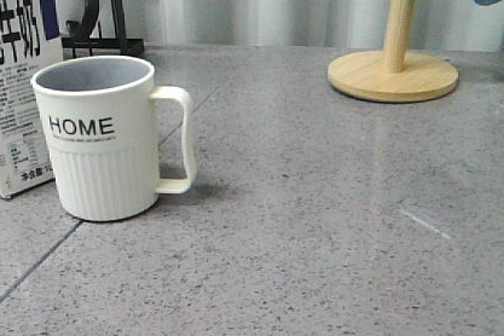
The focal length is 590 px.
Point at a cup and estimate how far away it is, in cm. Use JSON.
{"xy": [96, 99], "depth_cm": 36.9}
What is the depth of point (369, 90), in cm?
57.8
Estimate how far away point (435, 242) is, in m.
0.376
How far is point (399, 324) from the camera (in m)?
0.316
